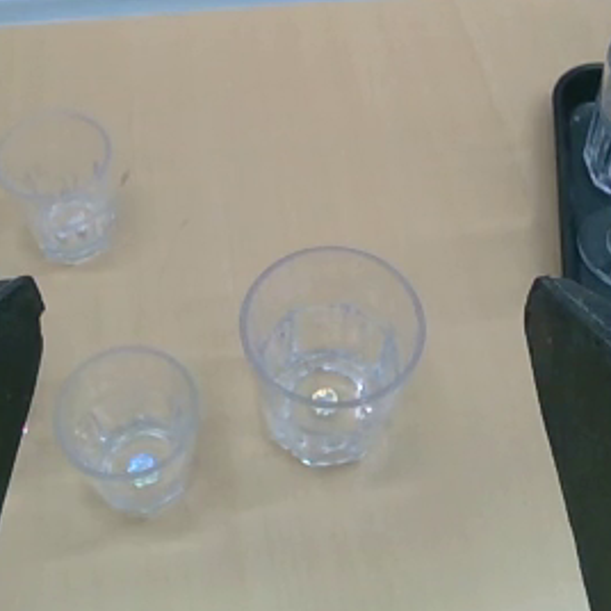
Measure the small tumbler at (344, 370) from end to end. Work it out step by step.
True size ≈ 10.3 cm
Edge pixels: (310, 248), (367, 450)
Apparent size = √((367 - 310)² + (450 - 248)²) = 210 px
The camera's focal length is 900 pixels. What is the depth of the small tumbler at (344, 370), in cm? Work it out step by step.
Depth = focal length · true size / apparent size = 900 · 10.3 / 210 = 44.1 cm
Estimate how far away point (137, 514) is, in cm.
43.2
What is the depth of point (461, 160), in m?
0.582
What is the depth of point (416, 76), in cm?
63.1
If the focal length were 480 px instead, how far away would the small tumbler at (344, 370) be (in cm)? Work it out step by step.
Depth = focal length · true size / apparent size = 480 · 10.3 / 210 = 23.5 cm
